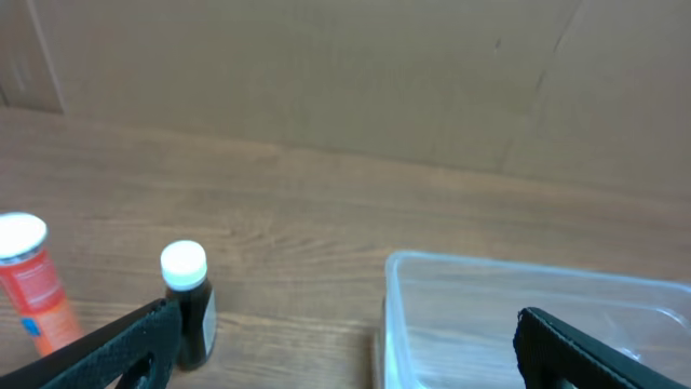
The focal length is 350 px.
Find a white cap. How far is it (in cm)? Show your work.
Location: (184, 255)
Endpoints: (184, 240), (184, 290)
Apparent size = 290 − 240 = 50 px
Real size ≈ 3.6 cm
Distance = focal length × real size ÷ apparent size = 350 × 3.6 ÷ 50 = 25.2 cm
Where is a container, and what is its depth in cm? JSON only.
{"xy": [457, 296], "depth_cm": 34.3}
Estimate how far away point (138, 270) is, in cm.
36.8
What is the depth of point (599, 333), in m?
0.370
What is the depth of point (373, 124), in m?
0.631
